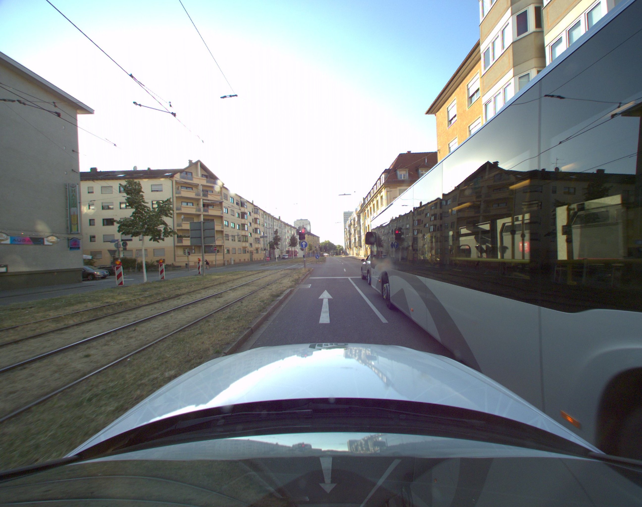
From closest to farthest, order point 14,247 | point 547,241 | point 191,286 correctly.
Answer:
point 547,241, point 191,286, point 14,247

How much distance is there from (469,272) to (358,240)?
62.9m

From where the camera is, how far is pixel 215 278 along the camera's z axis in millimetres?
17225

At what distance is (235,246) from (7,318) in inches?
1890

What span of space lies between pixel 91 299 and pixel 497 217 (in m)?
14.0

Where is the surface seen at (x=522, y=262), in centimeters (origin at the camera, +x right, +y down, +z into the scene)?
(316, 17, 386)

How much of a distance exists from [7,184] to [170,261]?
27057 mm

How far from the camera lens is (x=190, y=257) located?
136 ft

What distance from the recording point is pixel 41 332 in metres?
5.33

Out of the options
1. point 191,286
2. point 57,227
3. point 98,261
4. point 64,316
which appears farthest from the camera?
point 98,261

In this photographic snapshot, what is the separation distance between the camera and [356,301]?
7716 millimetres

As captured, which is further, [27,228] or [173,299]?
[27,228]

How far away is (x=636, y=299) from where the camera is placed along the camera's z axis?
1158mm

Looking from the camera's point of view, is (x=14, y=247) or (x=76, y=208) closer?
(x=14, y=247)

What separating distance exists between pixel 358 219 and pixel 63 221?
55.3m

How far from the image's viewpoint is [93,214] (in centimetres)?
4137

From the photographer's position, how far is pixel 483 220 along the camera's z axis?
6.16 meters

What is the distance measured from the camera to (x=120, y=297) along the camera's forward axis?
32.3ft

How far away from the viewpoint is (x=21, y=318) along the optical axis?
22.1 ft

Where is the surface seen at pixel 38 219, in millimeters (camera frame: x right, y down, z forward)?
(-20710, -2308, 17347)

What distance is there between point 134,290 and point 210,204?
38.3 m

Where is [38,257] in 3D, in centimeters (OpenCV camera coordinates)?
(-2057, 37, 1720)
